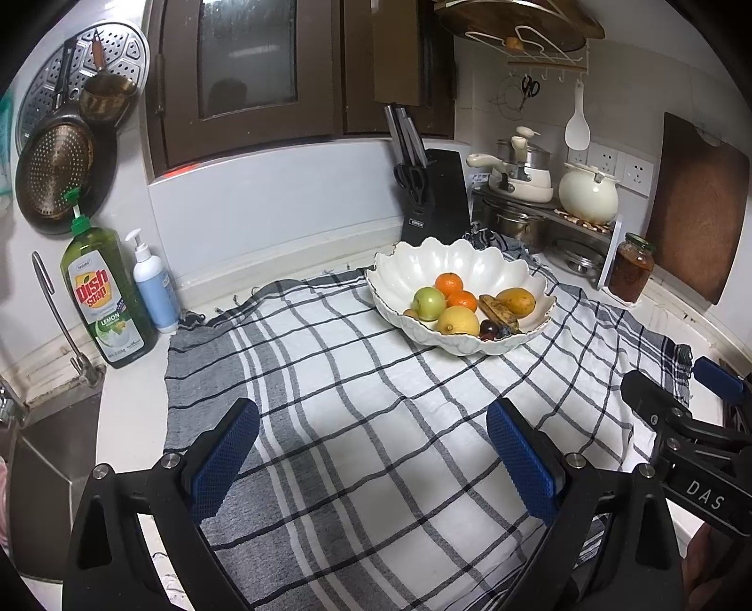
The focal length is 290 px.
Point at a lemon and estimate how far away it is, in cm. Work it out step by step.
Position in the image: (457, 321)
Edge pixels: (437, 319), (479, 321)
Size in pixels = sqrt((479 - 437)**2 + (321 - 319)**2) = 42 px
Real size ~ 5.3 cm
Distance from the camera = focal length * real size / size in pixels = 290 * 5.3 / 42 = 36.6 cm
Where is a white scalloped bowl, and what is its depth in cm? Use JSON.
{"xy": [470, 263], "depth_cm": 51.0}
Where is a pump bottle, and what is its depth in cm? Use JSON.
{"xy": [153, 287], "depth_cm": 36.7}
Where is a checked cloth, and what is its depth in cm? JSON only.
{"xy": [376, 423], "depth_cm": 29.3}
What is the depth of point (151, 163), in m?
0.35
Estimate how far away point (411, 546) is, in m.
0.19
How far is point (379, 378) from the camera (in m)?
0.35
